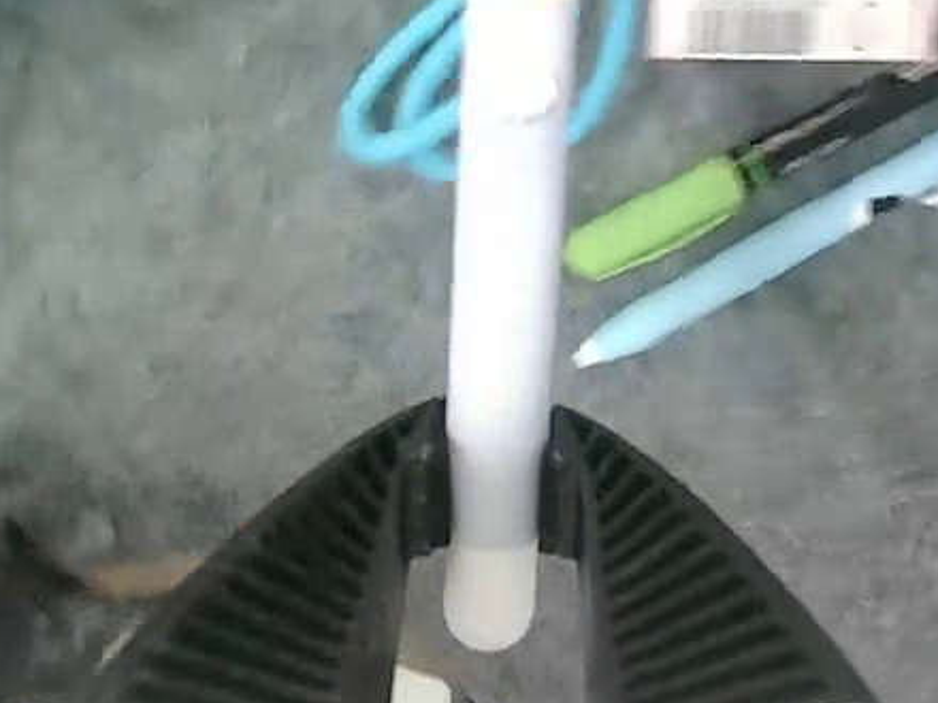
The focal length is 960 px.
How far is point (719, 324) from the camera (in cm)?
23.0
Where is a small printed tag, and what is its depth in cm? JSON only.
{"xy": [791, 15], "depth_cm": 19.9}
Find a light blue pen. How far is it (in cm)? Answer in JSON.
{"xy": [866, 199], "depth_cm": 21.7}
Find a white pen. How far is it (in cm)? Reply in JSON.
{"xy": [514, 92], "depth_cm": 10.8}
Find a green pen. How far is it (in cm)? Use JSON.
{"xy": [823, 124], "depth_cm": 21.5}
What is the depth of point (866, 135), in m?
0.219
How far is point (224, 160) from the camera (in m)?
0.213
